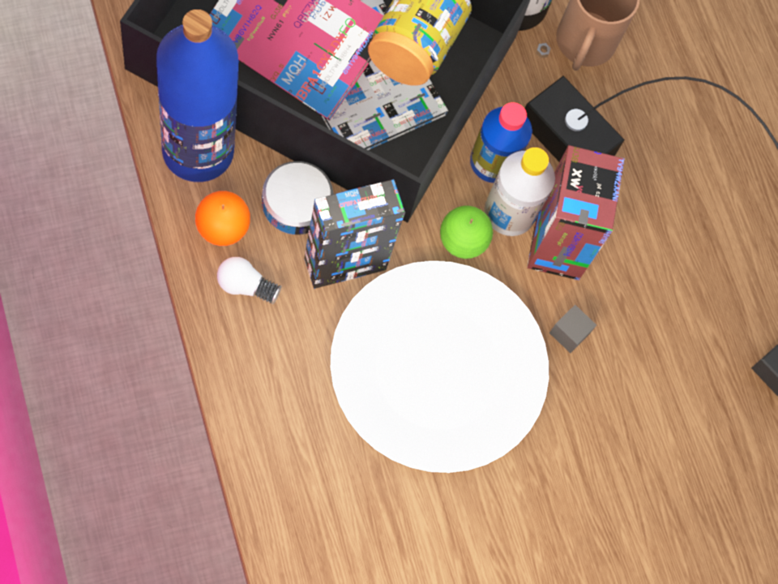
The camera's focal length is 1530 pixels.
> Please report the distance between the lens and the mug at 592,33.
1.9 meters
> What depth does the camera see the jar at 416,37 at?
1.8 meters
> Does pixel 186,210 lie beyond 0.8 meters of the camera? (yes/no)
yes
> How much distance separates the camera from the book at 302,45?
1.9 meters
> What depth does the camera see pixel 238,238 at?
1.8 meters
